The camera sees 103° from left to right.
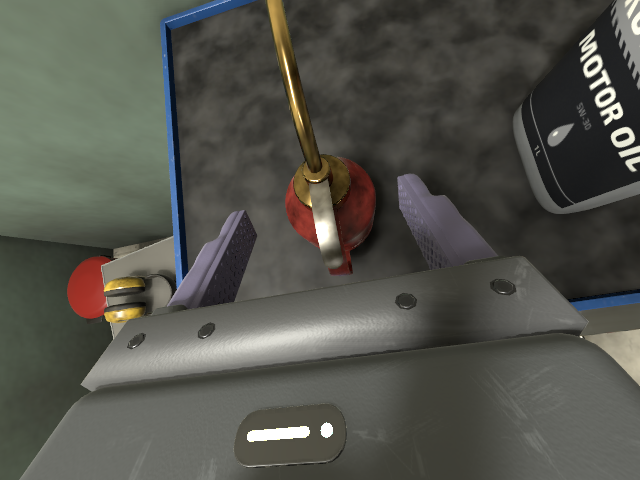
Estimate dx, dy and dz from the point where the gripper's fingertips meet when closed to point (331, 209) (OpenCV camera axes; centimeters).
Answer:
(0.6, 0.1, -0.3)

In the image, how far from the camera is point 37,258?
1112mm

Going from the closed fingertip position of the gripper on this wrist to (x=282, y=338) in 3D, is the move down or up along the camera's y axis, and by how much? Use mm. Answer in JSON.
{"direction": "down", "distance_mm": 42}

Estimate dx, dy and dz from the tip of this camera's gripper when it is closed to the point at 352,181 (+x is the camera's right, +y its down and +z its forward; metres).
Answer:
(0.023, -0.025, 0.039)

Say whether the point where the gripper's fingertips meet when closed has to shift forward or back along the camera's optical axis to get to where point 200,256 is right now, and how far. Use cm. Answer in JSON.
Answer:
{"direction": "back", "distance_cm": 3.2}

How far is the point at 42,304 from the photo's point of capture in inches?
43.23

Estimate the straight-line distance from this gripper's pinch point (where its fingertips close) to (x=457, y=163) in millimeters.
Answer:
195

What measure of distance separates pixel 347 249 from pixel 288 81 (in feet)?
0.538

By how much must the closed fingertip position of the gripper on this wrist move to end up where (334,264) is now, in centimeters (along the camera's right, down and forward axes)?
(0.8, 3.4, 0.2)

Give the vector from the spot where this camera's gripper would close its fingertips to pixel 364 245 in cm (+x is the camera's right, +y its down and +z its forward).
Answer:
(4.6, 2.5, 12.0)

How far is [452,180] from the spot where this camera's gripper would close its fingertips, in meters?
0.185

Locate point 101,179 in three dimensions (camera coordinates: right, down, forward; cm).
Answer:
(-63.4, -17.5, 73.7)

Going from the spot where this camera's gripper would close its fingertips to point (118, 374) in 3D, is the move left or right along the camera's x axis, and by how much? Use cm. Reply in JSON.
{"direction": "left", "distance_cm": 5.0}

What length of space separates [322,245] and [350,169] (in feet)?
0.258

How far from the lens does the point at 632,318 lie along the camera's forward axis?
0.249 metres

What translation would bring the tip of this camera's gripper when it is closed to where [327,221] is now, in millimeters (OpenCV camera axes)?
(3, 8, -3)

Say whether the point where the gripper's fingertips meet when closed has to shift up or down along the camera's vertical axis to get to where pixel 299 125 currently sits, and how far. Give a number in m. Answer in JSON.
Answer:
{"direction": "up", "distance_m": 0.040}

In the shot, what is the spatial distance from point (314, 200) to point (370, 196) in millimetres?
68

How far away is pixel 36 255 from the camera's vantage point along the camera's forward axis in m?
1.110

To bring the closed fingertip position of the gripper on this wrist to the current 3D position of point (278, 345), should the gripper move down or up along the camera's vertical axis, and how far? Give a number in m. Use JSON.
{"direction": "down", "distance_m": 0.043}
